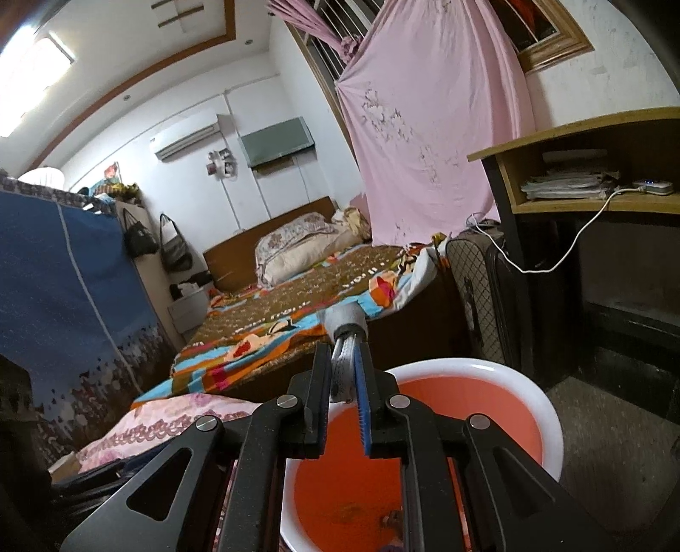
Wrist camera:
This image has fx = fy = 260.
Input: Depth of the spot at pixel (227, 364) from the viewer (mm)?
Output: 691 mm.
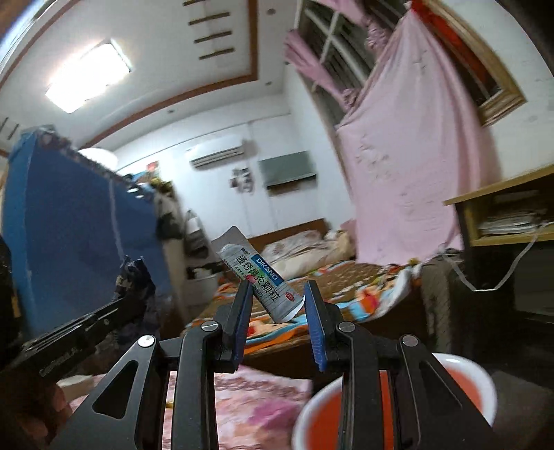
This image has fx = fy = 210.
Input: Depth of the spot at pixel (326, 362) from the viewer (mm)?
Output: 65 mm.
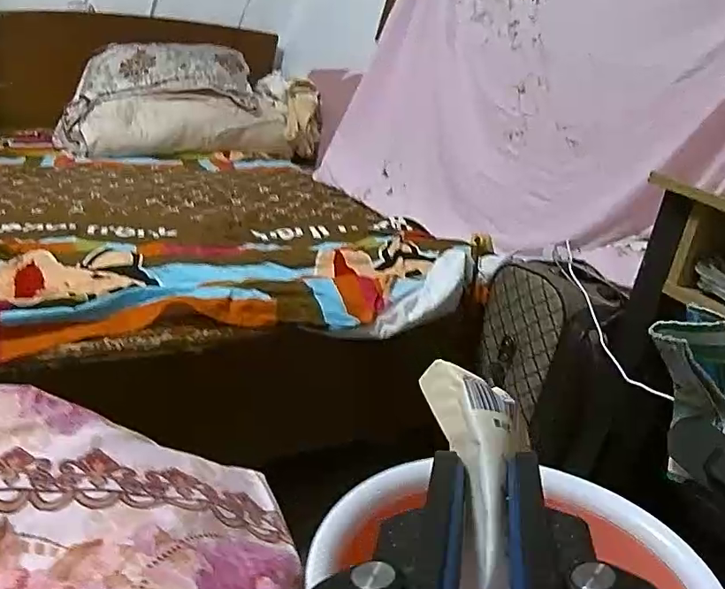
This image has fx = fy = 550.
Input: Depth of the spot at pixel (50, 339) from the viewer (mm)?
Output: 570 mm.
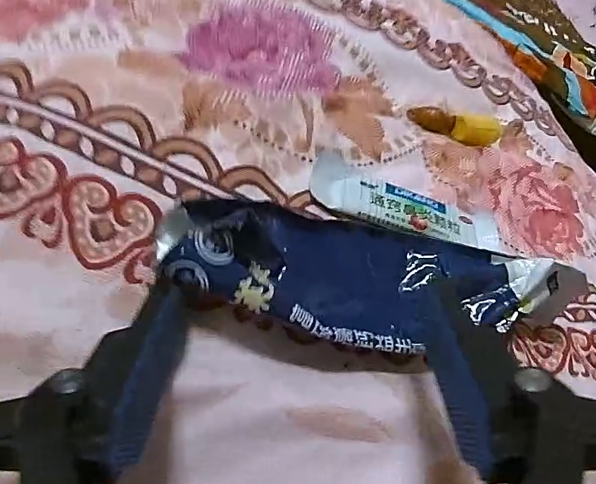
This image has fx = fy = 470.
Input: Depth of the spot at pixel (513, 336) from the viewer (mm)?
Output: 155 mm.
